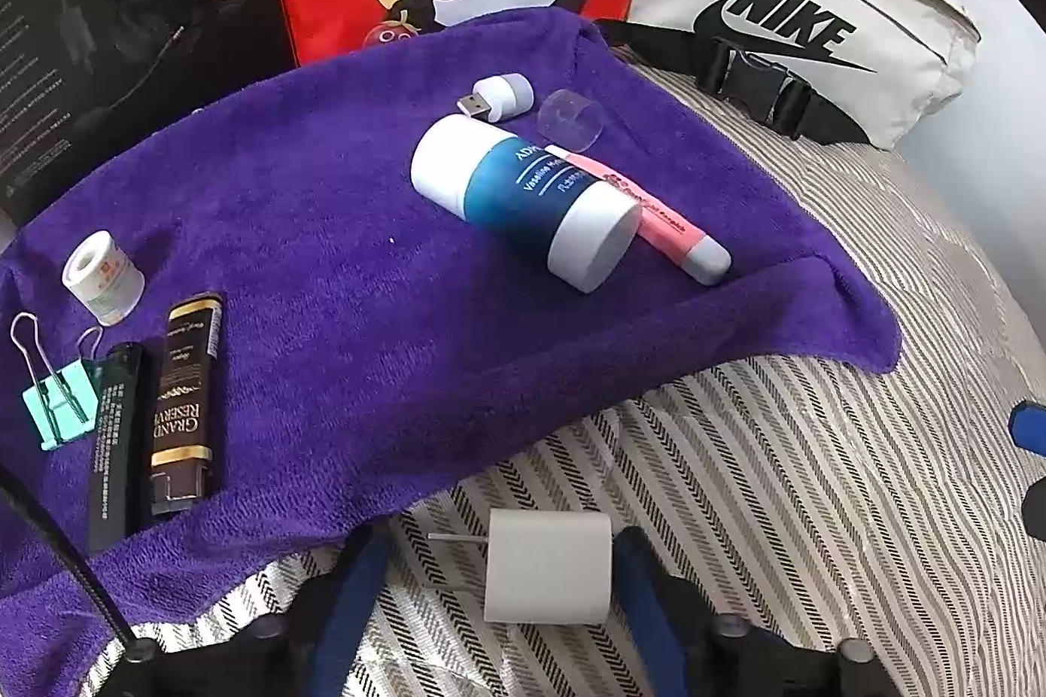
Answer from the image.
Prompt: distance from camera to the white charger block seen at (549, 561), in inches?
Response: 3.9

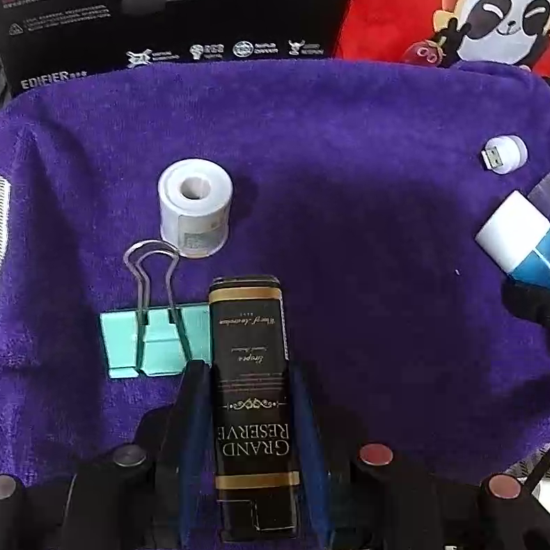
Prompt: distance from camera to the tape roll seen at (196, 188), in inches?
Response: 6.6

